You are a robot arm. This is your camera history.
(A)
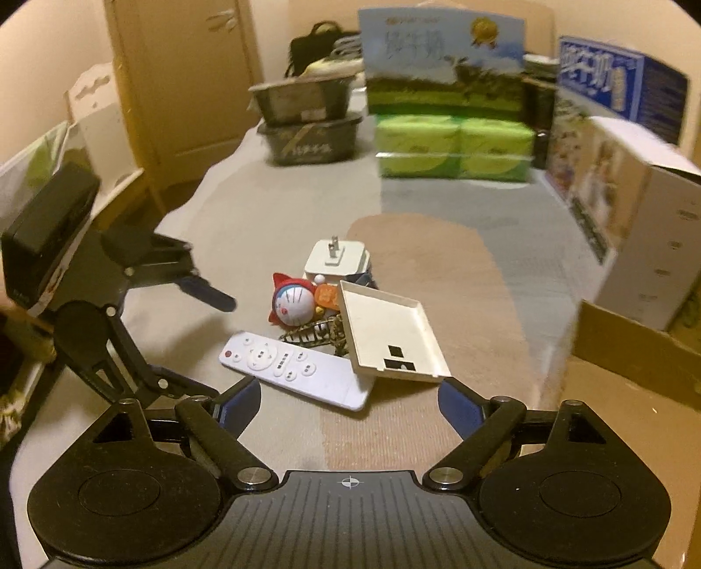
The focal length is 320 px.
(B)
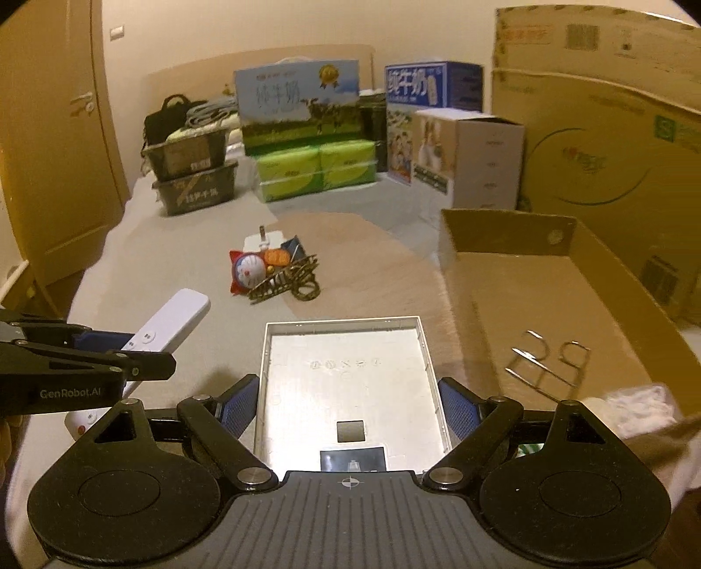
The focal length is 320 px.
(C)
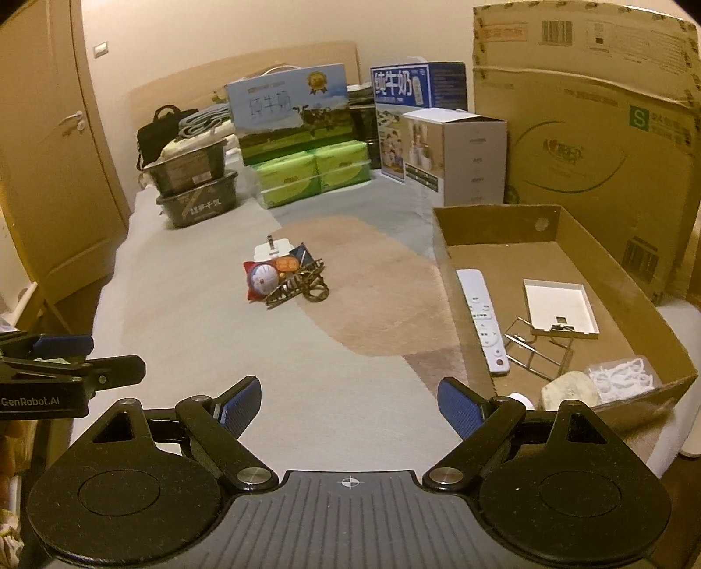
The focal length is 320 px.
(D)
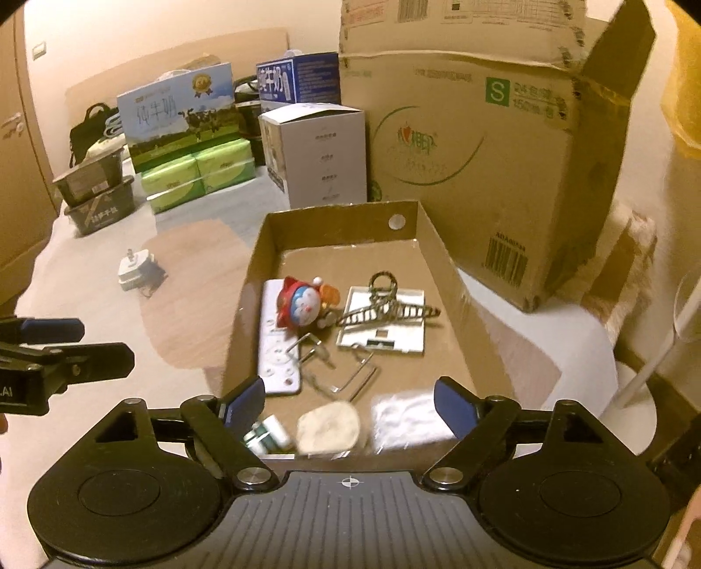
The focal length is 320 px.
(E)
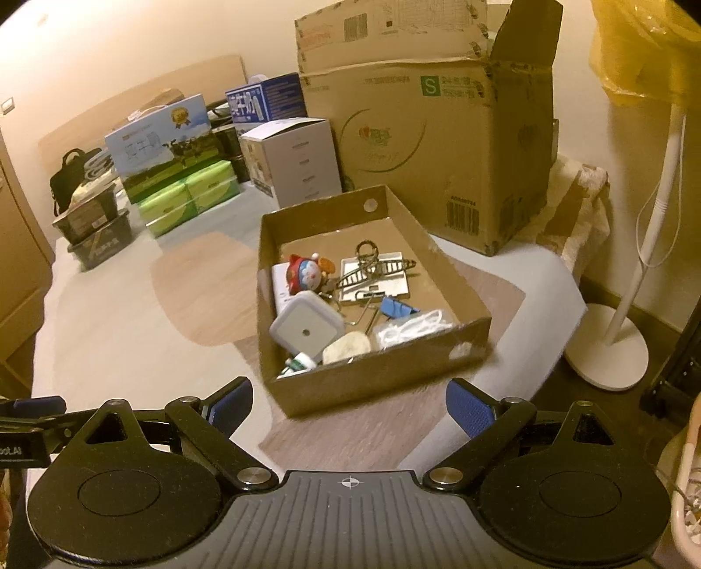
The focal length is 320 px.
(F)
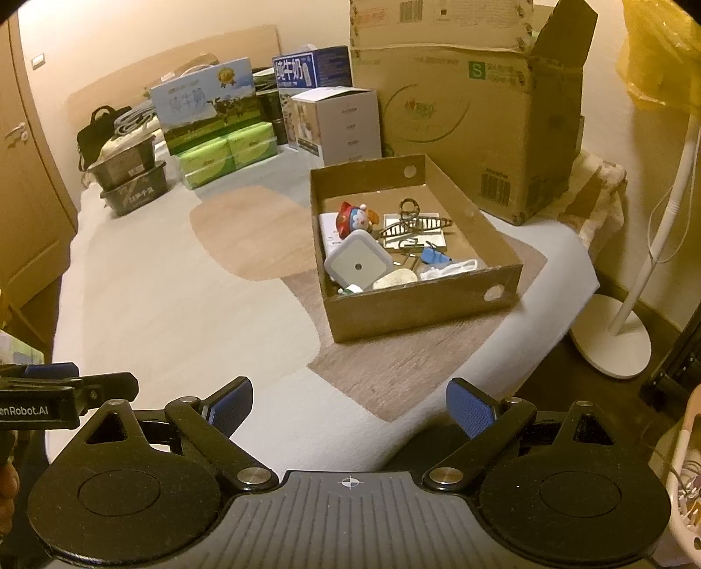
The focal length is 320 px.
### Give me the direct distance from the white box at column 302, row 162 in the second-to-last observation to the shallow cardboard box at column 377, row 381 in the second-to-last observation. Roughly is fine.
42 centimeters

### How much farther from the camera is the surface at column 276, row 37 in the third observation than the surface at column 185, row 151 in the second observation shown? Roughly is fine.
76 centimeters

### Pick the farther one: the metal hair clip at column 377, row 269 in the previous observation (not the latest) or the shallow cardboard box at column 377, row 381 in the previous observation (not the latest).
the metal hair clip

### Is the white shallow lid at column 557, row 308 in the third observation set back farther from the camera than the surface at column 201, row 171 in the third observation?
no

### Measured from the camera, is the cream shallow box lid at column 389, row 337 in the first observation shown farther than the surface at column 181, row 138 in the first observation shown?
no

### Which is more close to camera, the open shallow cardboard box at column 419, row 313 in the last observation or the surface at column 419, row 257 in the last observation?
the open shallow cardboard box at column 419, row 313 in the last observation

